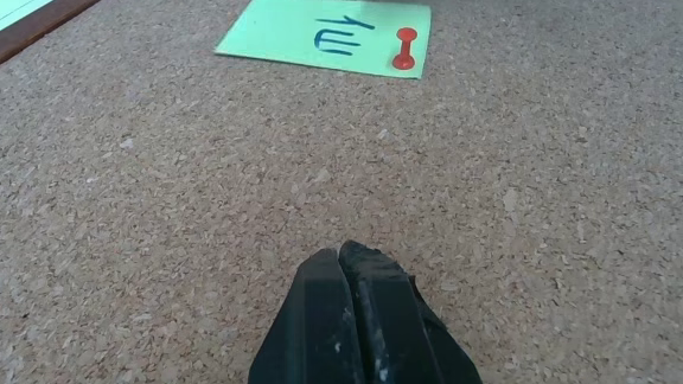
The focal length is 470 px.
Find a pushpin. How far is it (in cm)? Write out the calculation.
Pixel: (404, 49)
Opposite edges: (403, 69), (405, 28)
Size in the image = √((405 − 403)² + (69 − 28)²) = 41 px
Actual size ≈ 1.4 cm
Distance from the camera = focal length × actual size / size in the image = 470 × 1.4 / 41 = 16.0 cm
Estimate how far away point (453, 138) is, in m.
0.14
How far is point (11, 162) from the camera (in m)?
0.14
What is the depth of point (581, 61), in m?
0.16
